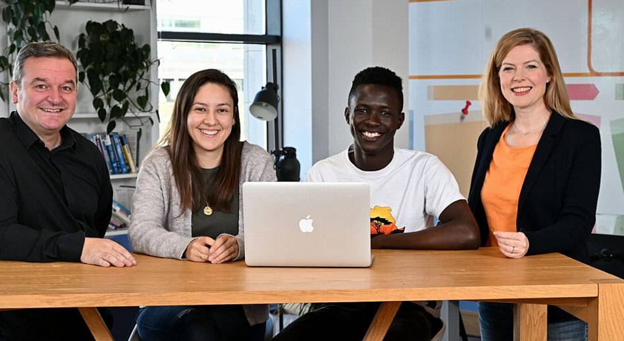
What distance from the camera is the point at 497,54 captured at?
2.78m

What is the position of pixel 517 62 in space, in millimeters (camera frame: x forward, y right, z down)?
(2695, 654, -345)

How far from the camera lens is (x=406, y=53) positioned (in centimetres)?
511

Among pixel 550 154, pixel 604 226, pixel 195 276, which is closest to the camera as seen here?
pixel 195 276

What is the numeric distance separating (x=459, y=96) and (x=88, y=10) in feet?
7.30

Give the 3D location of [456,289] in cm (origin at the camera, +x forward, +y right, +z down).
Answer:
(206, 35, 29)

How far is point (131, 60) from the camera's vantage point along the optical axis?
16.1 ft

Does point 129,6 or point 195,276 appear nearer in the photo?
point 195,276

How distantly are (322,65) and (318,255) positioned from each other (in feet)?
11.2

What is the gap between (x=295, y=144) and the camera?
226 inches

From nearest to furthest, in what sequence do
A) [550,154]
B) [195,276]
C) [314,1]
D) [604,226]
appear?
[195,276] < [550,154] < [604,226] < [314,1]

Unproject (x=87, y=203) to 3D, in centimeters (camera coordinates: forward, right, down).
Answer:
(269, -72, 10)

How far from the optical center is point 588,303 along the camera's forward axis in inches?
85.0

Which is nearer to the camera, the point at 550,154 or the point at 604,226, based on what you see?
the point at 550,154

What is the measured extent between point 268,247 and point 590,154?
3.38 ft

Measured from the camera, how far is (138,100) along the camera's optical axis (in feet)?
16.2

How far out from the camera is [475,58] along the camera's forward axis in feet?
15.8

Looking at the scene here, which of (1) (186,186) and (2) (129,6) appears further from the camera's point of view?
(2) (129,6)

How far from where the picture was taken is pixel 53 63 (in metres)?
2.62

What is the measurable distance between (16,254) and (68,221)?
0.88 ft

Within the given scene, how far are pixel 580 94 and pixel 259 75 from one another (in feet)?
7.72

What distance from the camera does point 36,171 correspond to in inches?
101

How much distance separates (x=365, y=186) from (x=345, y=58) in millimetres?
3278
